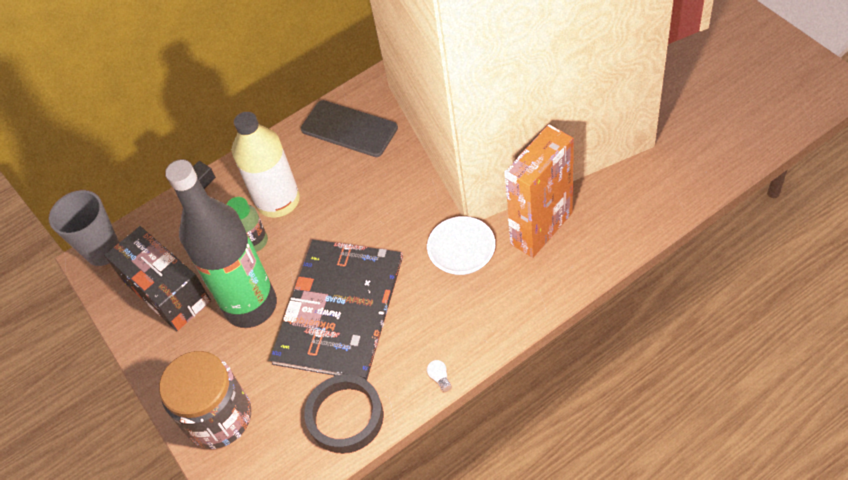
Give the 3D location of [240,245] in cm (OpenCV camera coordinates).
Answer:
(-22.3, 0.7, 119.2)

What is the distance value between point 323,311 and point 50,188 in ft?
2.289

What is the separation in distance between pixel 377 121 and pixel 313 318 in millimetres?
346

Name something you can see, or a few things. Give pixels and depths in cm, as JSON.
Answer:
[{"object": "book", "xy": [337, 309], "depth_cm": 130.6}, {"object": "jar", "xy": [205, 399], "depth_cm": 114.8}]

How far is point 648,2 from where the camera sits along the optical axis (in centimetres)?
116.1

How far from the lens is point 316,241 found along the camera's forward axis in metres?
1.371

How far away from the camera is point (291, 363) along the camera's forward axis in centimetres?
126.9

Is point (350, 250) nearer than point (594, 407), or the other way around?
point (350, 250)

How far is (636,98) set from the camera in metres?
1.300

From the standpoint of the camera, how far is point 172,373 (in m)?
1.172

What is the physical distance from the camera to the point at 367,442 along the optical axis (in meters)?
1.203

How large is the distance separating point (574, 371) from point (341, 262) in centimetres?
90.7

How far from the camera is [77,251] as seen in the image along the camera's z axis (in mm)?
1377

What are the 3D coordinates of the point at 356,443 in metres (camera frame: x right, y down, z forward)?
(-0.082, 0.247, 1.188)

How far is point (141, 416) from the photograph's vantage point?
7.094 feet

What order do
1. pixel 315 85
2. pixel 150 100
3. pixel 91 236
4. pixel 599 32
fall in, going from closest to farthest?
pixel 599 32, pixel 91 236, pixel 150 100, pixel 315 85

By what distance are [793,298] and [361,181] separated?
3.799 feet

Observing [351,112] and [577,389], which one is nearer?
[351,112]
